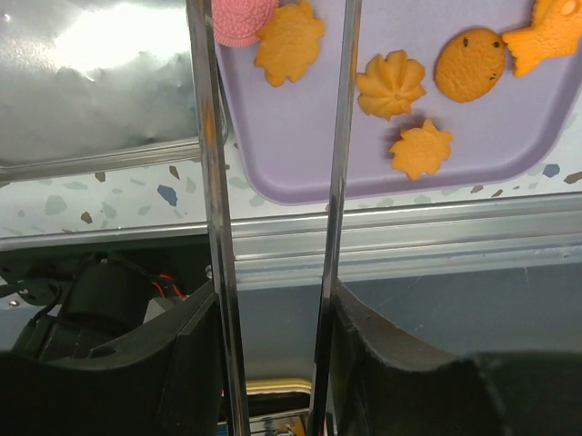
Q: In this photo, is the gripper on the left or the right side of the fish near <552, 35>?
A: left
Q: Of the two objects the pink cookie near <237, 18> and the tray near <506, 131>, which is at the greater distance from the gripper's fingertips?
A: tray
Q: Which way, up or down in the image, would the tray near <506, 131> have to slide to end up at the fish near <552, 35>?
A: up
